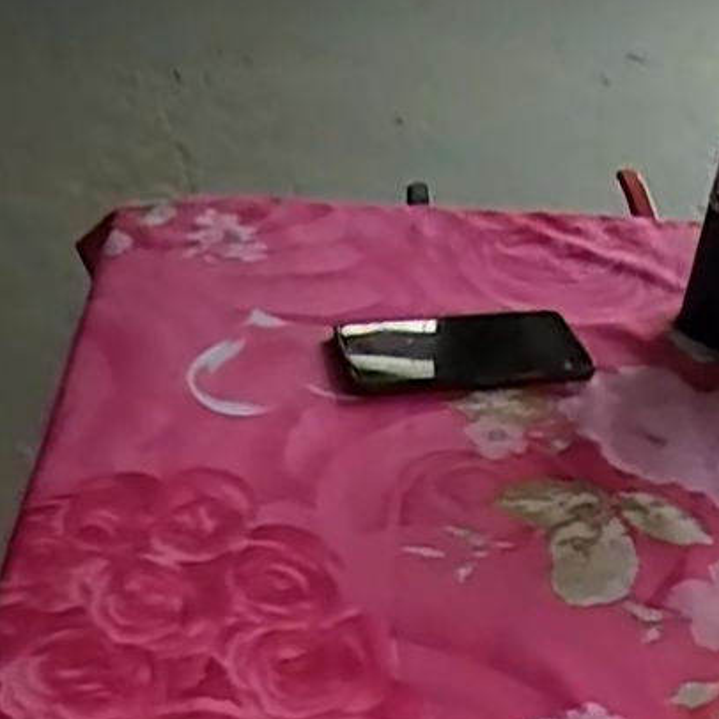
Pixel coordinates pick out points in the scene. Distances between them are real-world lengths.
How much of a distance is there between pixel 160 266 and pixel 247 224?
74 mm

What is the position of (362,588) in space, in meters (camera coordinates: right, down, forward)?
(0.001, 0.115, 0.559)

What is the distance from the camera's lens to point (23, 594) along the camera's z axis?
0.56 meters

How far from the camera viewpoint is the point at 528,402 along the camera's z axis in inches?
27.42

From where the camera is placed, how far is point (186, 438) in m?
0.65

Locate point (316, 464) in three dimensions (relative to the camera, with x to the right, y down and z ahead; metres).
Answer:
(-0.024, 0.059, 0.631)

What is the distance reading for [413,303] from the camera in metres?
0.78

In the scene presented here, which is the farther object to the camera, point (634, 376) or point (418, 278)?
point (418, 278)

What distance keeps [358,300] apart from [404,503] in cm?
20.0

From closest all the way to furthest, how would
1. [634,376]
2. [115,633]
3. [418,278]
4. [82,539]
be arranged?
[115,633]
[82,539]
[634,376]
[418,278]

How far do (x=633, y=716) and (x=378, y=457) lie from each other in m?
0.21

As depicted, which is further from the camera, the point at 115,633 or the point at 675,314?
the point at 675,314

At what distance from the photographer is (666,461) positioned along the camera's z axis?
659 millimetres

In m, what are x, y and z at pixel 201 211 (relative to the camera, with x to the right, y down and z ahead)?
(-0.117, -0.109, 0.845)

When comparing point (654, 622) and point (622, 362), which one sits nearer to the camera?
point (654, 622)

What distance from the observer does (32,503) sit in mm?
609

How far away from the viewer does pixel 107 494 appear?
1.984ft

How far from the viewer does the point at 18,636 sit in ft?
1.75

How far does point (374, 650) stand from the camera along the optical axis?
0.53 metres

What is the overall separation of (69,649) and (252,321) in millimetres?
283

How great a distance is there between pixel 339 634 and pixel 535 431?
198mm

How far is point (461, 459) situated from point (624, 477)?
0.309ft

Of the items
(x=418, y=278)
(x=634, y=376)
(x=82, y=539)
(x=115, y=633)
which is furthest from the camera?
(x=418, y=278)
